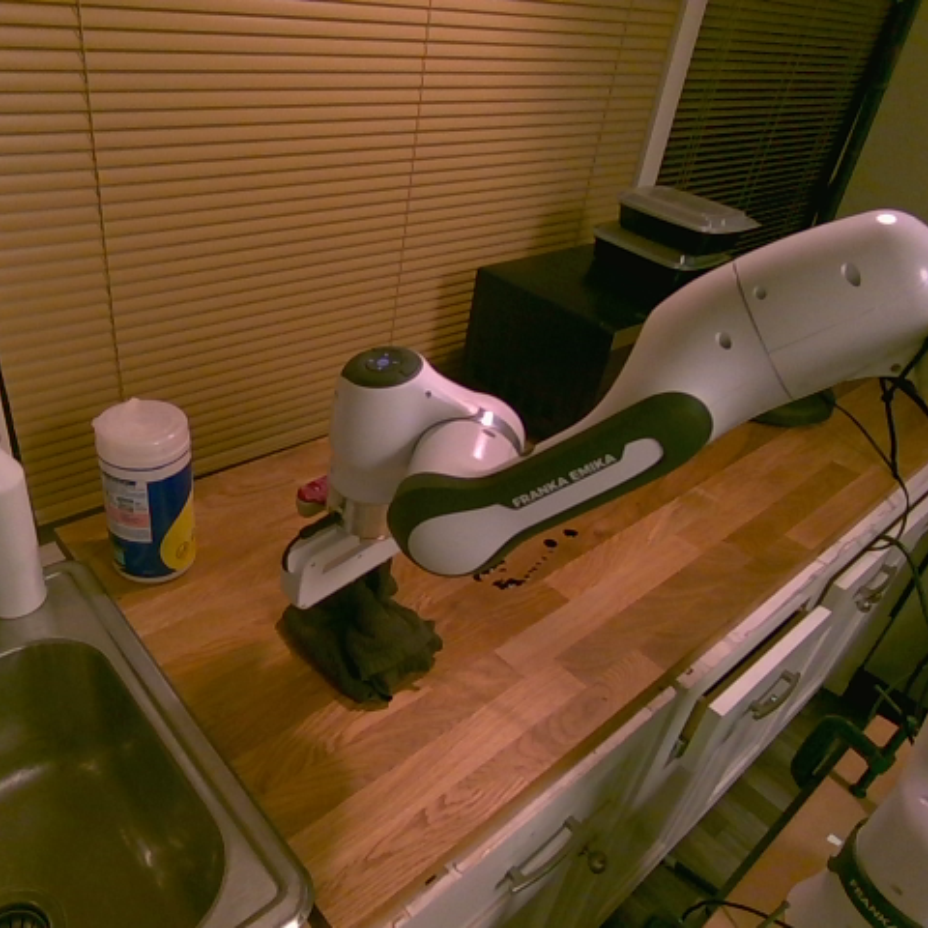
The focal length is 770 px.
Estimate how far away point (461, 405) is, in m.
0.67
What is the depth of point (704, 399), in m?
0.53
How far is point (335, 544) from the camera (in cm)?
75.0
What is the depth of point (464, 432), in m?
0.66
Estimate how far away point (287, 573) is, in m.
0.77
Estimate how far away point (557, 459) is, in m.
0.56
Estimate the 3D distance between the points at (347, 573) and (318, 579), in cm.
4.1
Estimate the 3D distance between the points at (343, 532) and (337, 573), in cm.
4.9
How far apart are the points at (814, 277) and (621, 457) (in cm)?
16.5
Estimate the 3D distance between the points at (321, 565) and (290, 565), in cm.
3.0
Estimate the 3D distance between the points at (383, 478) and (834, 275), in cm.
37.7
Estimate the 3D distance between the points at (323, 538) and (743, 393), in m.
0.39
